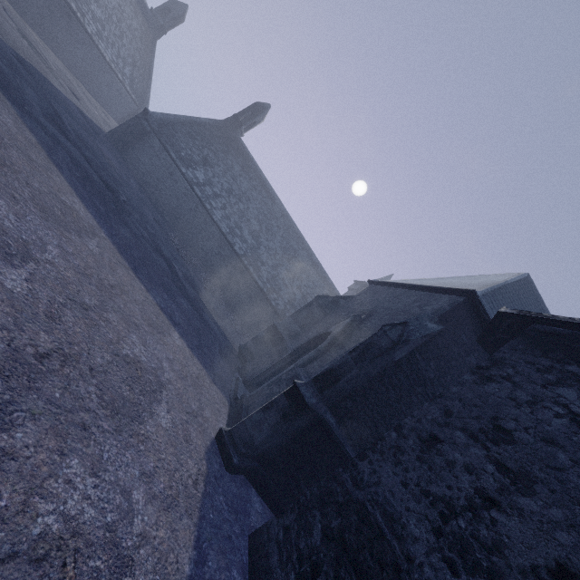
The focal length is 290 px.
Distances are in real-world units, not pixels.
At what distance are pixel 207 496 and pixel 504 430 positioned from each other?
5.19 metres

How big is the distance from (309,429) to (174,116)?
23.8 metres

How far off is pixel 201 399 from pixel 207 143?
73.2ft

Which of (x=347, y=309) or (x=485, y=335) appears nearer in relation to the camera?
(x=485, y=335)

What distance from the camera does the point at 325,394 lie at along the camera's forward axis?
681cm

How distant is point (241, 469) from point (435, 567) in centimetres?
438

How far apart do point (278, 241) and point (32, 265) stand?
69.8 ft

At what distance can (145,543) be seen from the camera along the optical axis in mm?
3580

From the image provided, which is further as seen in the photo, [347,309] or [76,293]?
[347,309]

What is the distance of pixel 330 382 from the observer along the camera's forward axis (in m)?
6.84

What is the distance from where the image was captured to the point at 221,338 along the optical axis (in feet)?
45.4

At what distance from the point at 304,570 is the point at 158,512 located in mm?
2444

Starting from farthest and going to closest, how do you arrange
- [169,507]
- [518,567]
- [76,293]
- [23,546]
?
[76,293]
[169,507]
[518,567]
[23,546]

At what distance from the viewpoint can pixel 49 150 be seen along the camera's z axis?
8594 mm

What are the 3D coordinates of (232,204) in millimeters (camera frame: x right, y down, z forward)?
(-4564, -6792, 23000)

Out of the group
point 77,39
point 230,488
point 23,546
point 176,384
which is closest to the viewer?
point 23,546

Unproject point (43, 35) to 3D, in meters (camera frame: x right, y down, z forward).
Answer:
(-16.81, -17.37, 19.81)

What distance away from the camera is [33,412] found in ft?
10.8

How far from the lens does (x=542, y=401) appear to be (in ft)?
15.2

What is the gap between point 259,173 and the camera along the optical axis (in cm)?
2742

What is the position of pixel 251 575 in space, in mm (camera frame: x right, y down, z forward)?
(-657, 4864, 4949)

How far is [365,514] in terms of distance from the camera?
4.69 m

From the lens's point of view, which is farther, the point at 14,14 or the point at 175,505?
the point at 14,14
